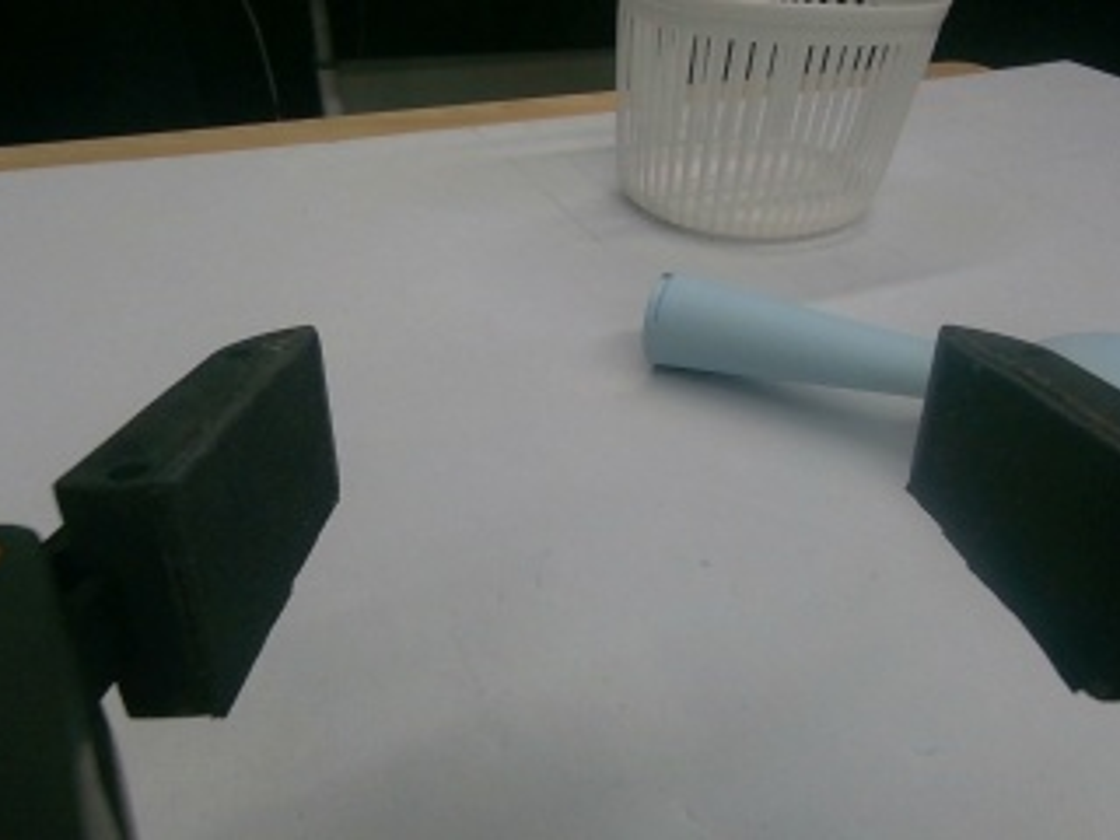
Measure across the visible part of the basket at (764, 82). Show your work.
Actual size ≈ 12.2 cm
Opposite edges: (617, 119), (904, 119)
Apparent size = 904 - 617 = 287 px
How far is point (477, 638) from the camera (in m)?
0.170
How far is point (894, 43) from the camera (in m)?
0.290
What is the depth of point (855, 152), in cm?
31.9
